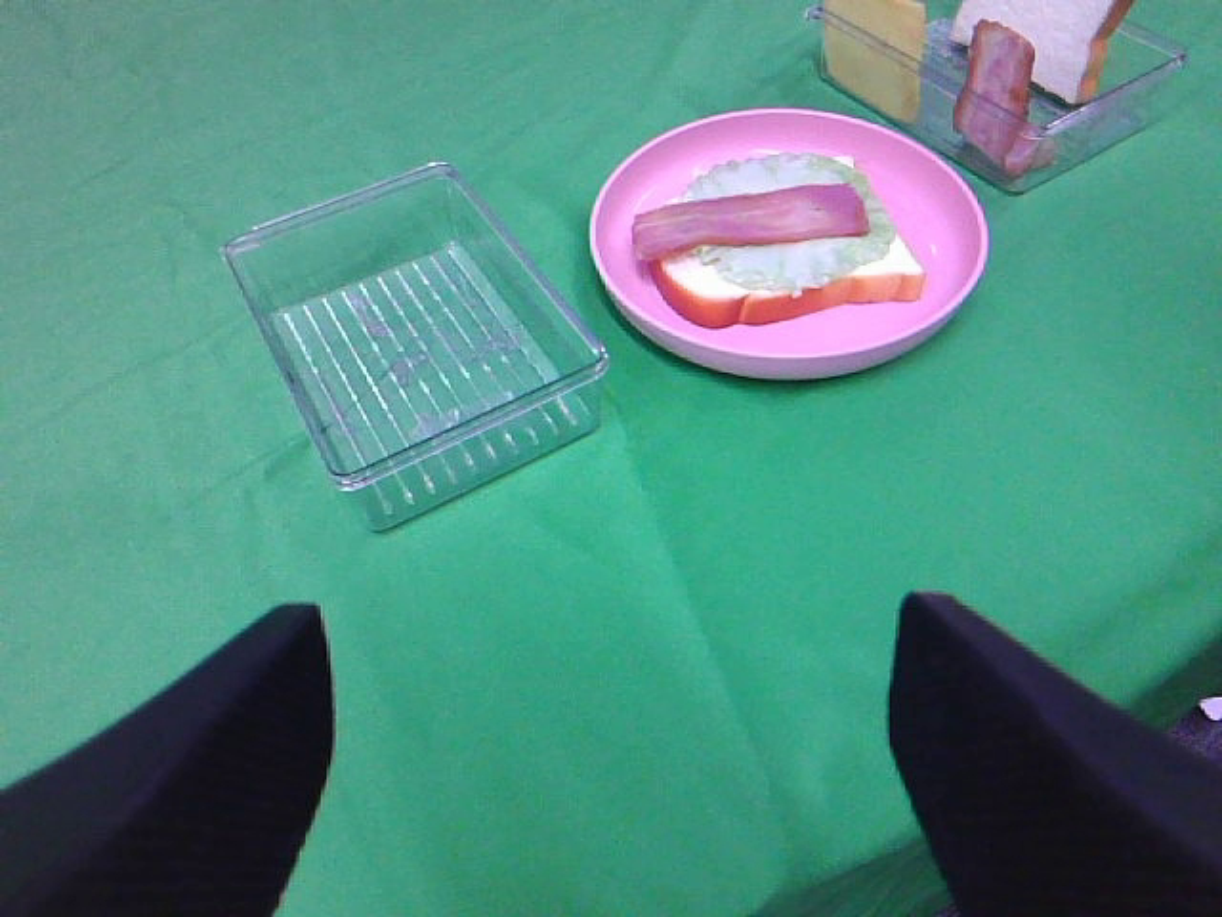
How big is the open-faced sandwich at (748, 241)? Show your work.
True size ~ 13.9 cm
Edge pixels: (638, 259), (890, 219)
Size in pixels = sqrt((890 - 638)**2 + (259 - 219)**2) = 255 px
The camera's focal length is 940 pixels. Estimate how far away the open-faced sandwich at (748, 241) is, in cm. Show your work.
Depth = focal length * true size / size in pixels = 940 * 13.9 / 255 = 51.2 cm
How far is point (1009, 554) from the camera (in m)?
0.405
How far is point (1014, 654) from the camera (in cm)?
10.0
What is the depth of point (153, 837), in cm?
7.7
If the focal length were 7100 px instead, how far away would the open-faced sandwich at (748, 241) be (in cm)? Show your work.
Depth = focal length * true size / size in pixels = 7100 * 13.9 / 255 = 387.0 cm
